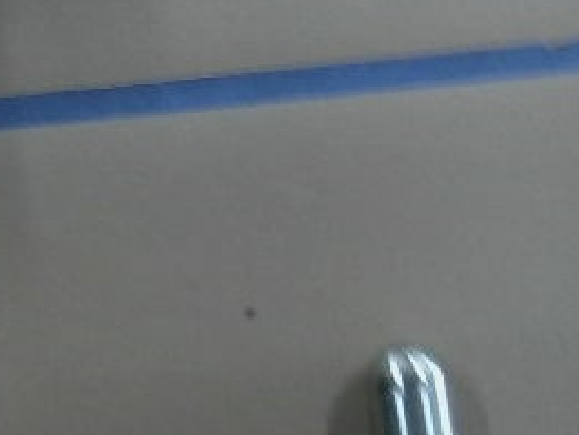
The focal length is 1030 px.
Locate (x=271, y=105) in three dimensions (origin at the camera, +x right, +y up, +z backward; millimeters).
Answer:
(-6, 34, -314)

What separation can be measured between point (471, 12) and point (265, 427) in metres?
0.14

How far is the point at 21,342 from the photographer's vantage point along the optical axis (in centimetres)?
30.6

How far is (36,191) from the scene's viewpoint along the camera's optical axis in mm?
308

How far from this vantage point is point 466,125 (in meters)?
0.32

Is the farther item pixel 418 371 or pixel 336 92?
pixel 336 92

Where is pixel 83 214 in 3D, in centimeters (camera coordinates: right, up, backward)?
(-6.2, 0.1, -30.9)

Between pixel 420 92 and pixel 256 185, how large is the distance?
0.187 feet

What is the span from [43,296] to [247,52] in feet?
0.32

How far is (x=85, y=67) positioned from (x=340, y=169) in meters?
0.08

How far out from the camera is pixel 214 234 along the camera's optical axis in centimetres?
31.2

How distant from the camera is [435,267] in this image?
316 mm

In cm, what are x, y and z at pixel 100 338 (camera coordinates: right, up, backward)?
(-5.7, -3.7, -30.8)

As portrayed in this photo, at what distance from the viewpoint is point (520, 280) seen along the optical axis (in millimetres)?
317

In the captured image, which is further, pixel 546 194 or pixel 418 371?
pixel 546 194

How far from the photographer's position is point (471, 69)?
1.046ft

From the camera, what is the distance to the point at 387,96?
31.7cm

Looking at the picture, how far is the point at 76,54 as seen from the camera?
0.31 meters

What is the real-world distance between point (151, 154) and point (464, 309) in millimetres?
106

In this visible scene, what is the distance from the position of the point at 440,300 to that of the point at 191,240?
0.08m
